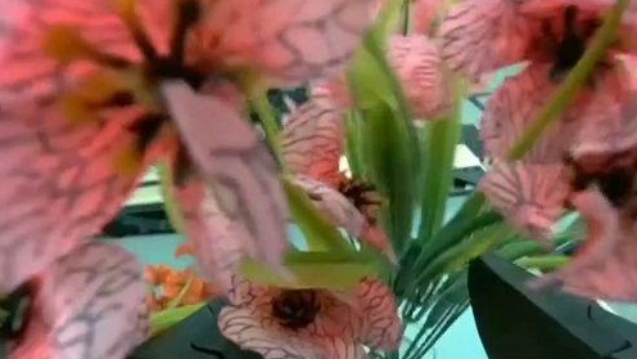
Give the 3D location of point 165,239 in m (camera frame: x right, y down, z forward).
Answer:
(-0.197, 0.078, 0.544)

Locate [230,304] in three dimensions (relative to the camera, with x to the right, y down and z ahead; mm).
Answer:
(-16, 22, 75)

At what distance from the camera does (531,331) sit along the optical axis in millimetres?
72

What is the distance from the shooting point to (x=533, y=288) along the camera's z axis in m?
0.076

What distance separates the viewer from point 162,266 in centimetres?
47.5

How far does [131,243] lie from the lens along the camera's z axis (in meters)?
0.539

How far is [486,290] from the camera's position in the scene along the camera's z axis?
9.0 cm

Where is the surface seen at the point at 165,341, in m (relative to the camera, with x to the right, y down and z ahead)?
(-0.023, 0.024, 0.062)

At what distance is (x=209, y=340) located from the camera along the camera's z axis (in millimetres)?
62

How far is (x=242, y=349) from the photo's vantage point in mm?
66

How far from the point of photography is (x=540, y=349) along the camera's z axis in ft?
0.227

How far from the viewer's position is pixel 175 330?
0.065 metres

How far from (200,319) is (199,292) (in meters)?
0.401
